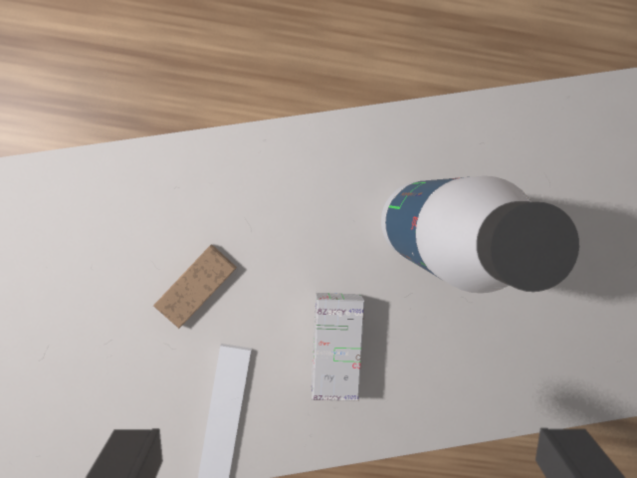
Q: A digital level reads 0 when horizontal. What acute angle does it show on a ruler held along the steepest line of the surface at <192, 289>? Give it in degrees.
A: 0°.
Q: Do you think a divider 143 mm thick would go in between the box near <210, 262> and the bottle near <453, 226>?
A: No.
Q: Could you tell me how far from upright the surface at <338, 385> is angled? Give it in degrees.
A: 90°.
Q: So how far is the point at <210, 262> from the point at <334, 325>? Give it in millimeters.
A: 84 mm.
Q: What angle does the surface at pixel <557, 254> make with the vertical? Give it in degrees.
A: 90°.
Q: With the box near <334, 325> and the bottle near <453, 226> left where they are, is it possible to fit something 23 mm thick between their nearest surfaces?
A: Yes.
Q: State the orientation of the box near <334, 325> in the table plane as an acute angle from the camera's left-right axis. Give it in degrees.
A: 87°.
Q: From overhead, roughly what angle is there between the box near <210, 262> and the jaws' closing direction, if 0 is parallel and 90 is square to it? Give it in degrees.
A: 47°.
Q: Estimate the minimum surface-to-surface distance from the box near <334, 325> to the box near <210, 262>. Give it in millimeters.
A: 52 mm.
